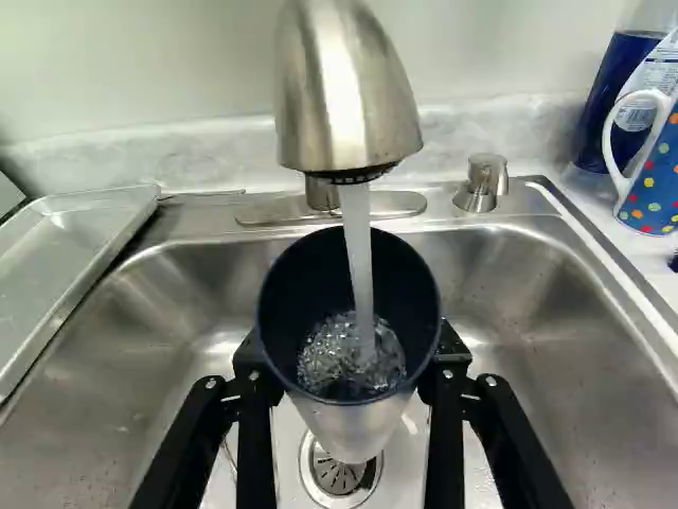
Tell me how far into the scene the point at column 593, row 252 sits, measured from the camera.
Answer:
26.4 cm
which is deeper the point at column 148, row 239 or the point at column 446, row 484
Answer:
The point at column 148, row 239
i need the depth for the point at column 527, row 296
Answer:
32.0 cm
Length of the straight line joining the point at column 446, row 484 and the point at column 527, row 296?
Answer:
30.9 cm
